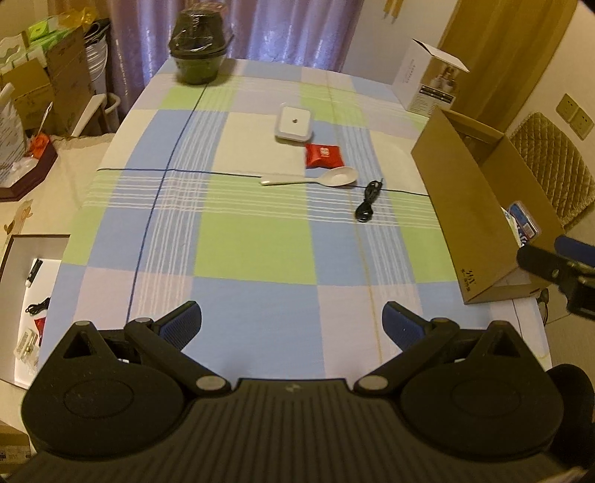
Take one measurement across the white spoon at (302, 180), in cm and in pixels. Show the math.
Real size ≈ 14.2 cm
Edges: (269, 185), (358, 174)
Size in the image = √((358 - 269)² + (185 - 174)²) = 90 px
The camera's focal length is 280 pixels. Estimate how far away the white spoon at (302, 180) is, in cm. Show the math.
Distance = focal length × real size / size in the image = 280 × 14.2 / 90 = 44.2 cm
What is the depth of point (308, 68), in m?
0.666
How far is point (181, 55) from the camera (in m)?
0.447
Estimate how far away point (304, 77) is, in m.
0.633
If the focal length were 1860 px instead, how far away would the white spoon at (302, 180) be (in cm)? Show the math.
Distance = focal length × real size / size in the image = 1860 × 14.2 / 90 = 293.5 cm
